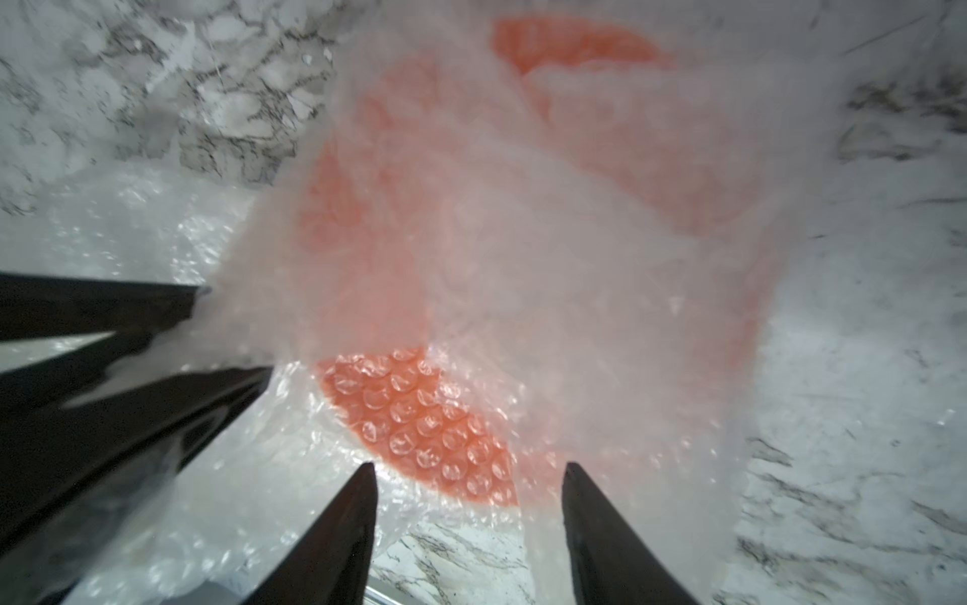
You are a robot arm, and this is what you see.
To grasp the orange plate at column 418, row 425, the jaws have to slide left.
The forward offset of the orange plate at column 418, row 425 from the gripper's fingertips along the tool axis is 0.05 m.
